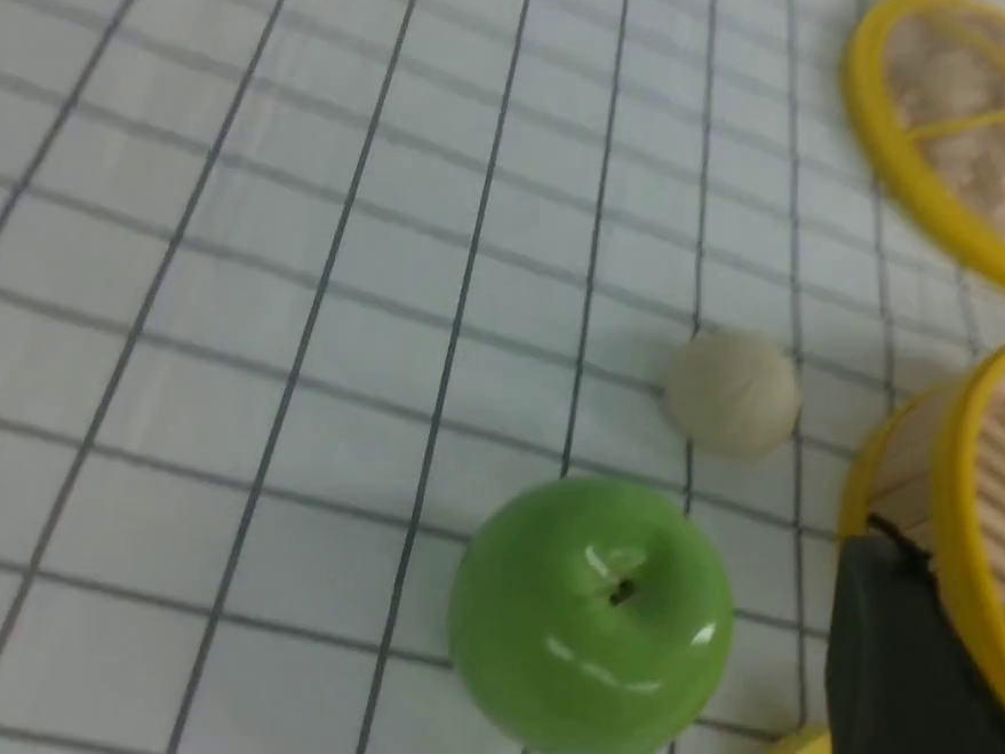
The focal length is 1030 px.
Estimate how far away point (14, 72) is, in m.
0.35
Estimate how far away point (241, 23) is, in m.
0.40
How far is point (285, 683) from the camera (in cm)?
28.7
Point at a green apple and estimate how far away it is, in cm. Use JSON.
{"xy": [591, 595], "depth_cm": 26.4}
